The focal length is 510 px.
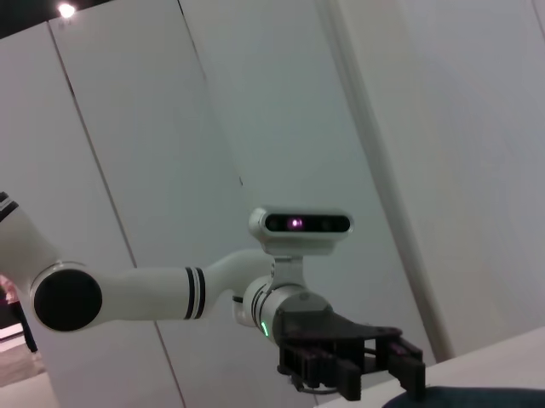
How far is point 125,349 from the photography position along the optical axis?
4.293 ft

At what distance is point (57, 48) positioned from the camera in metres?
1.261

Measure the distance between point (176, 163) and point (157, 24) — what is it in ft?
1.129

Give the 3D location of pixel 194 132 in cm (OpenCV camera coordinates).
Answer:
(-20.9, -18.4, 129.4)

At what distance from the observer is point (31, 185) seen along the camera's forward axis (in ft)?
4.109

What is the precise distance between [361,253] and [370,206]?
0.122m

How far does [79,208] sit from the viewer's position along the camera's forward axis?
4.157 feet

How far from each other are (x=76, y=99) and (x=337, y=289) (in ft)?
2.628

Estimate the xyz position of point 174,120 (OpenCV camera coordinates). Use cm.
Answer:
(-25.9, -21.3, 129.0)

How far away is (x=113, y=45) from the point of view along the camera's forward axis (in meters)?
1.274

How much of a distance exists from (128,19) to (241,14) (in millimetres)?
278

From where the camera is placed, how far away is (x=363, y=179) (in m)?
1.275

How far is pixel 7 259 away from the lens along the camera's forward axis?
2.019 ft

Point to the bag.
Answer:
[477, 398]

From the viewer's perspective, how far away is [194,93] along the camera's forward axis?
1.289 m
